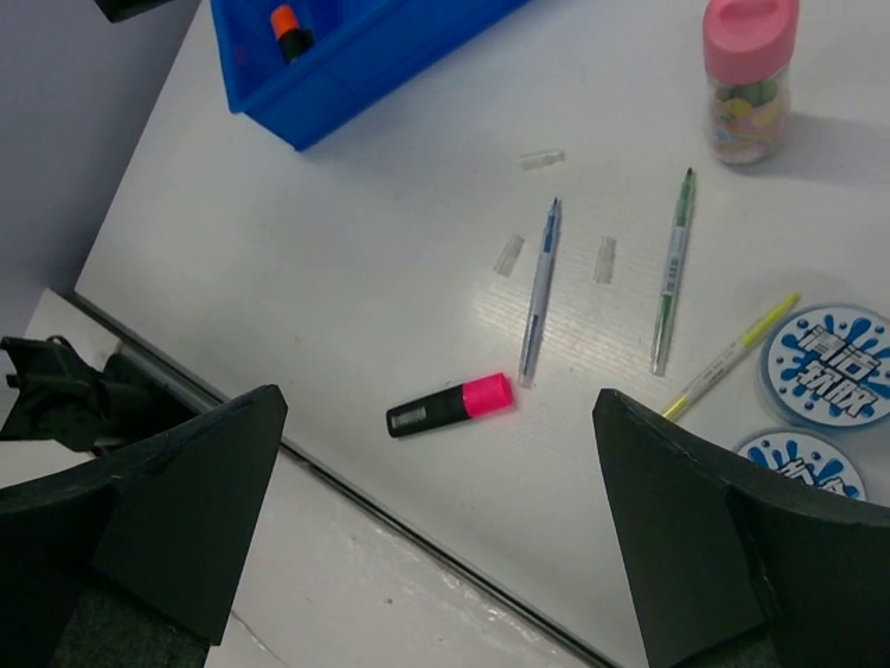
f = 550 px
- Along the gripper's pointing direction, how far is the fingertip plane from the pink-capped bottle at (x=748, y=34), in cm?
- ~19.4 cm
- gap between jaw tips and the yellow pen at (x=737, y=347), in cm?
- ~26.1 cm
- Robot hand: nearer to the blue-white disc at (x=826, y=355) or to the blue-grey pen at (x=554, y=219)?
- the blue-white disc
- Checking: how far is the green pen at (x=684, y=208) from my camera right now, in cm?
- ~37.0 cm
